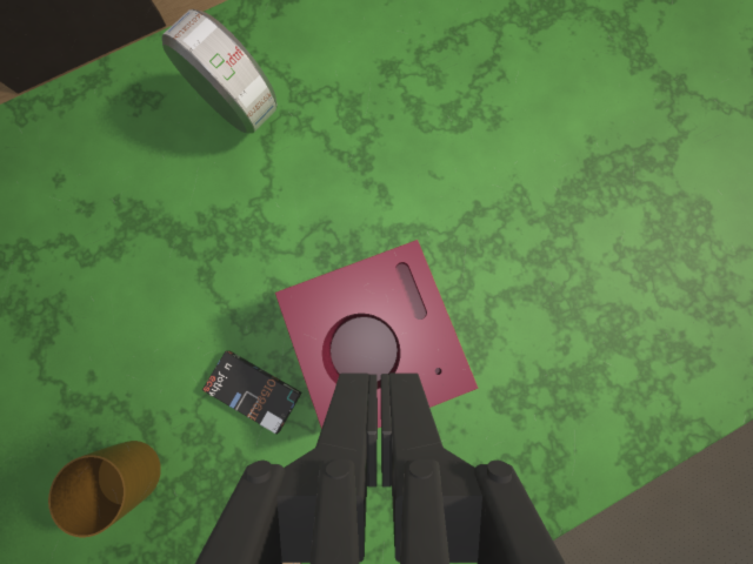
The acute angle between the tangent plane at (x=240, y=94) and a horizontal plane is 61°.
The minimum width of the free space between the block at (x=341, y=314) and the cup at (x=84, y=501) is 13.5 centimetres.
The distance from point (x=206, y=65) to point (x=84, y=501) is 31.7 centimetres.
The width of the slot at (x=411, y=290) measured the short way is 1.0 centimetres.
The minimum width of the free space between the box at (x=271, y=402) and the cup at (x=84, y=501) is 5.9 centimetres.
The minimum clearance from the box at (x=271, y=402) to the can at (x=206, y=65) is 17.6 centimetres.
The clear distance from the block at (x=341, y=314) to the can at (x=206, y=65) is 13.5 centimetres.
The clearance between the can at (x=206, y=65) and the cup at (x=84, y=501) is 25.4 centimetres.
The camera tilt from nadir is 9°.
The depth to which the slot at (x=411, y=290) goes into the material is 0.7 centimetres.
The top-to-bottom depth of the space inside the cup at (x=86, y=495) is 4.1 centimetres.
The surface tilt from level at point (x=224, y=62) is 33°.
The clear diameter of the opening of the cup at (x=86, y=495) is 4.8 centimetres.
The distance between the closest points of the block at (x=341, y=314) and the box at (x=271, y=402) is 1.7 centimetres.
